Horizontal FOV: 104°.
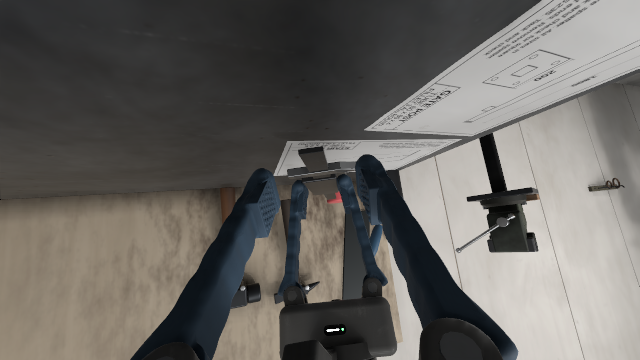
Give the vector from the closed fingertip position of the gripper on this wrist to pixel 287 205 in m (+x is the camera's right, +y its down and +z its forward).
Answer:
(-0.074, 0.057, 0.416)

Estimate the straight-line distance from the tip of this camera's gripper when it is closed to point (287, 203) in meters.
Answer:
0.426

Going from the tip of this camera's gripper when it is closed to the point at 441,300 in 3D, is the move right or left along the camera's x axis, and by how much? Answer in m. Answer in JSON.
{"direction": "right", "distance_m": 0.039}

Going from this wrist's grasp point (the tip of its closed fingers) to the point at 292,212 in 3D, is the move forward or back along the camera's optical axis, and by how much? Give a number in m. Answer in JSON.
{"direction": "forward", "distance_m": 0.106}

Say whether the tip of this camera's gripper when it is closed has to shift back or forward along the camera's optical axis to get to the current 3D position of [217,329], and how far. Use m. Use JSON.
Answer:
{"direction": "back", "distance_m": 0.082}

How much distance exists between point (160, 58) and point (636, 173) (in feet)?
10.533

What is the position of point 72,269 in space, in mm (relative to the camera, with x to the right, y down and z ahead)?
(-475, 172, 487)

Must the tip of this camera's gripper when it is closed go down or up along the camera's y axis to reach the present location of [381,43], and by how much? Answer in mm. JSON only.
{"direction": "up", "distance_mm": 98}

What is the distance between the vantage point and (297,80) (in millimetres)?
208

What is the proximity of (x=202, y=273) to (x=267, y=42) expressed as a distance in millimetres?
141

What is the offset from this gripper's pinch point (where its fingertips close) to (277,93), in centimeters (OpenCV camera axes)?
(-3.5, -7.9, 4.7)

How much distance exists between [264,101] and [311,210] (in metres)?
0.455

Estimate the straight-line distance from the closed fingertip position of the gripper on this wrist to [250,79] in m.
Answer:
0.100

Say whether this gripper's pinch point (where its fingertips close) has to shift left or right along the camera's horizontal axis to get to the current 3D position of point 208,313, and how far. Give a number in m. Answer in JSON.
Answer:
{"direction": "left", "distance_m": 0.037}

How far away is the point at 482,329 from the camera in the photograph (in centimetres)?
6.7

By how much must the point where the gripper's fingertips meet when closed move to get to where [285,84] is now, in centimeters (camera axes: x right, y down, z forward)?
(-2.6, -8.3, 3.5)

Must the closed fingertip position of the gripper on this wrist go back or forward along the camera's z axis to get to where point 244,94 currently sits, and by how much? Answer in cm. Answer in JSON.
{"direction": "forward", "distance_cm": 4.3}

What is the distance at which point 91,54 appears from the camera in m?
0.157

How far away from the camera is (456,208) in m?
1.359

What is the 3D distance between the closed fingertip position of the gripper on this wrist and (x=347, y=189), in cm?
11.5
